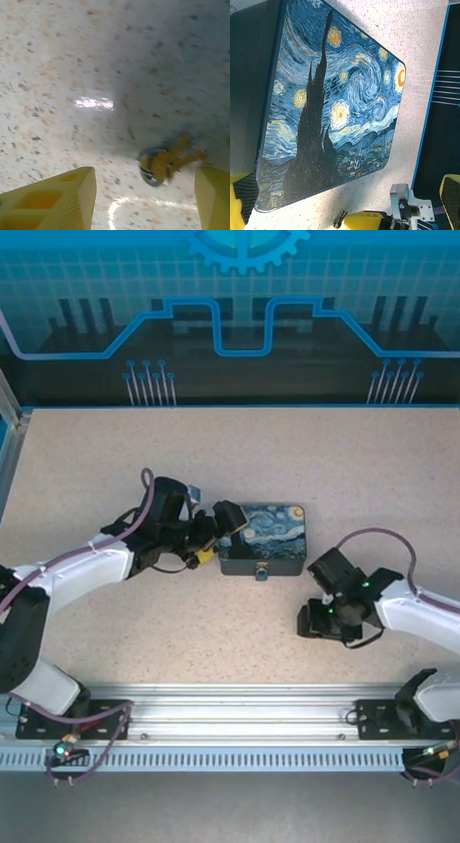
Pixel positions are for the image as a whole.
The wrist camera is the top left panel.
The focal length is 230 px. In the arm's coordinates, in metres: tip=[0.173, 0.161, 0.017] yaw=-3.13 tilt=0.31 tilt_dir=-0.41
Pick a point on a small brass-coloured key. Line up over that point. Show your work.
Small brass-coloured key: at (168, 160)
Spot straight below the gripper: (149, 168)
Error right in the image ≈ 0.009 m
Error up in the image ≈ 0.005 m
Image right, in the arm's axes = (cos(yaw), sin(yaw)) = (cos(-3.13), sin(-3.13)) = (-1.000, -0.012)
Image up, in the arm's axes = (-sin(yaw), cos(yaw)) = (0.012, -1.000)
Move = error right × image right + error up × image up = 0.009 × (-1.000, -0.012) + 0.005 × (0.012, -1.000) = (-0.009, -0.005) m
New position = tip + move = (0.173, 0.161) + (-0.009, -0.005) = (0.164, 0.156) m
Distance to move = √((-0.009)² + (-0.005)²) = 0.010 m
Lined up already (within 0.02 m)? 0.010 < 0.02, so yes
